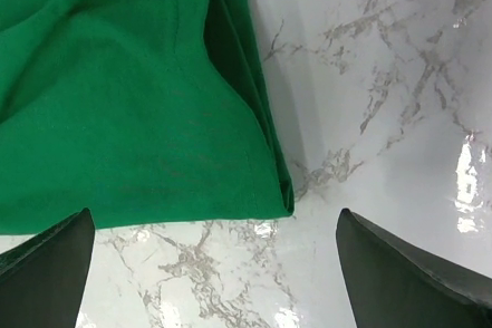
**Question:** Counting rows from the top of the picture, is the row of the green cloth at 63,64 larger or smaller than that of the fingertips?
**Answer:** smaller

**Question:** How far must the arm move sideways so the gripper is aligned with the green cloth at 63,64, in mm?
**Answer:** 70 mm left

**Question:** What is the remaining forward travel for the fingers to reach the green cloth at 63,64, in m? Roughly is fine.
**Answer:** 0.09 m

